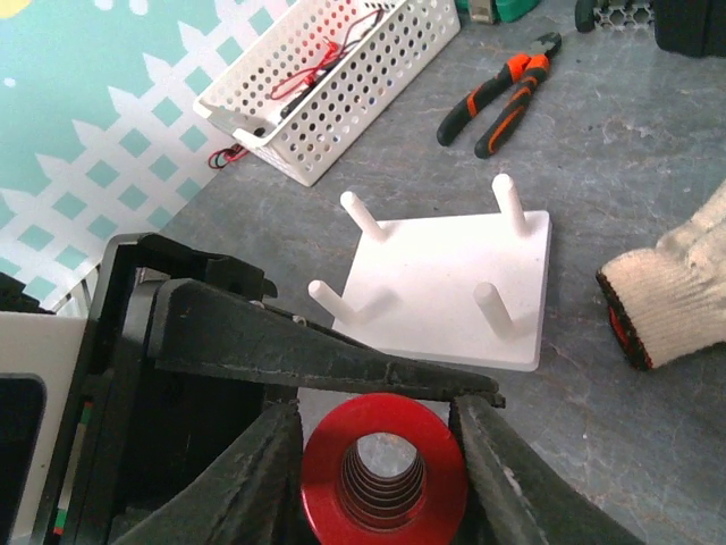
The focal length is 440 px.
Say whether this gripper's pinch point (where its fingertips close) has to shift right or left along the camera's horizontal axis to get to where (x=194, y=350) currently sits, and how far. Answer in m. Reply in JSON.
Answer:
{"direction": "left", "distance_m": 0.040}

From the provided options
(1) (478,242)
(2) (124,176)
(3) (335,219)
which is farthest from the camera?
(2) (124,176)

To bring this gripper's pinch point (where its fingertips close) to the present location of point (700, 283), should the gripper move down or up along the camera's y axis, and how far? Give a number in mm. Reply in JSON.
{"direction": "up", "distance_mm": 26}

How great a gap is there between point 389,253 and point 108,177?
43.0cm

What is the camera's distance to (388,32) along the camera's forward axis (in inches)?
18.03

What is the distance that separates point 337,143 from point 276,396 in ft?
1.275

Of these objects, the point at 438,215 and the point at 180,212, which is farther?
the point at 180,212

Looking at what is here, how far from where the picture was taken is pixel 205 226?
559 mm

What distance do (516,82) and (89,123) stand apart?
1.644ft

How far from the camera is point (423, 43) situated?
19.44 inches

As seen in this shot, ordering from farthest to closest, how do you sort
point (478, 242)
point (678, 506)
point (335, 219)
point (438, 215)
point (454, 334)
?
point (335, 219), point (438, 215), point (478, 242), point (454, 334), point (678, 506)

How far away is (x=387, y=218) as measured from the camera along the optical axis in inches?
16.35

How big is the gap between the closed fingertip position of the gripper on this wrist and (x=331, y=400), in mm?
258

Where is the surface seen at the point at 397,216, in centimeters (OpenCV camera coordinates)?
(3.5, -5.0, 41.0)

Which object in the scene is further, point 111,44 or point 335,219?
point 111,44

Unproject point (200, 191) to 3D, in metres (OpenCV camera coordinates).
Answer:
(-0.222, -0.110, 0.611)

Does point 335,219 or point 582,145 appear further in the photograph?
point 335,219

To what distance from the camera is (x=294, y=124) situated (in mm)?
445

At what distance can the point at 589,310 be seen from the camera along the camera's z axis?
0.287 metres

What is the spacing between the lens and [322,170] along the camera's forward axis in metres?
0.489

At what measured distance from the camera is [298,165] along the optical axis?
1.533ft

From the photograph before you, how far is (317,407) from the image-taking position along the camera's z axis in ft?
1.134

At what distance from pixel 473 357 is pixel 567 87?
0.873 feet

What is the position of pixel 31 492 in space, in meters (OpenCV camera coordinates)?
(-0.082, 0.055, 0.109)

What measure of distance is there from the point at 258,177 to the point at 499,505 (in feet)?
1.768

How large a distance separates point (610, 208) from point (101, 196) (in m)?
0.597

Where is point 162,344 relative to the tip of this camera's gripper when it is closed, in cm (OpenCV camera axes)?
(-4.8, -1.5, 0.8)
